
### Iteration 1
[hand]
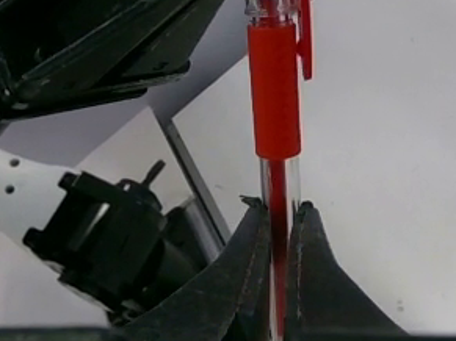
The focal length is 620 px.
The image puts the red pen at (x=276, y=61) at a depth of twelve centimetres.
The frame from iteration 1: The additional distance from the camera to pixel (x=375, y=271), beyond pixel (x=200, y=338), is thirty-seven centimetres.

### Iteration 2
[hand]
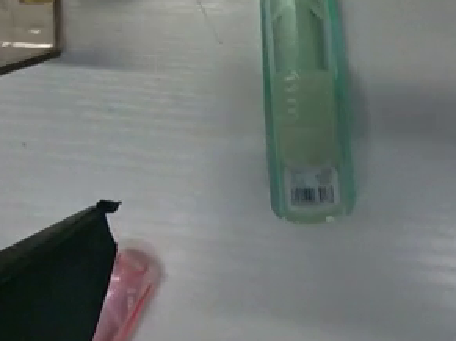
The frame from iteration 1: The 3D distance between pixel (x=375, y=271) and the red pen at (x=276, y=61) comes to thirty-five centimetres.
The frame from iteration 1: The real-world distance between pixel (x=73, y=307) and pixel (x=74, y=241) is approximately twenty-two centimetres.
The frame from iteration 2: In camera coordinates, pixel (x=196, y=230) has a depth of twenty-two centimetres.
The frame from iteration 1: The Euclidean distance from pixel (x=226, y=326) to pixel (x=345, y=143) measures forty-eight centimetres.
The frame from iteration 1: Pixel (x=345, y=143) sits fifty-four centimetres from the camera.
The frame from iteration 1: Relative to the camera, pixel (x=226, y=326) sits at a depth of eight centimetres.
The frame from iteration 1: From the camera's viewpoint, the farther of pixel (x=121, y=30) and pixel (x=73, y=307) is pixel (x=73, y=307).
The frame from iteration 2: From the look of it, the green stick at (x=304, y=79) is eighteen centimetres from the camera.
